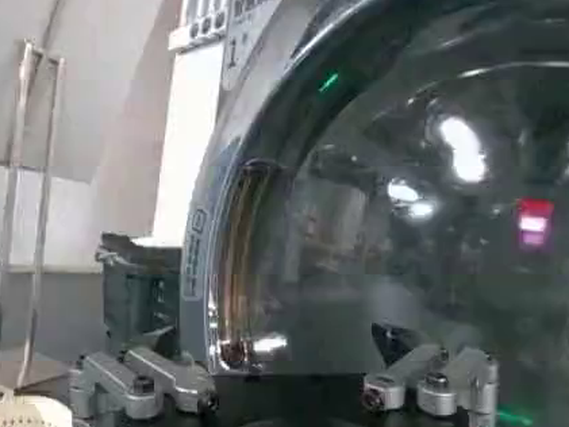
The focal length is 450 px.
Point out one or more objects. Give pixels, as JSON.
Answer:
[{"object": "door glass", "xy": [468, 202]}]

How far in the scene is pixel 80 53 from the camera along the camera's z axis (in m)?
1.60

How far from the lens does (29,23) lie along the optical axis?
1410 millimetres

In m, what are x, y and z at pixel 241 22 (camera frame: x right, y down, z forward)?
(-0.049, -0.213, 0.504)

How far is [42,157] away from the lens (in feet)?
5.10

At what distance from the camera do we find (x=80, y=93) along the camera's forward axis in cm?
163.9

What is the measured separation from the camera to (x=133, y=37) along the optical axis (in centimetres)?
177.7

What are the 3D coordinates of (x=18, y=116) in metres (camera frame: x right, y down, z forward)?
(-0.866, -0.314, 1.407)

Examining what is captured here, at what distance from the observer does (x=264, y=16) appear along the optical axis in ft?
1.58

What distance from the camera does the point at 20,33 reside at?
4.581 feet

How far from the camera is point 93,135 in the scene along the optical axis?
68.80 inches
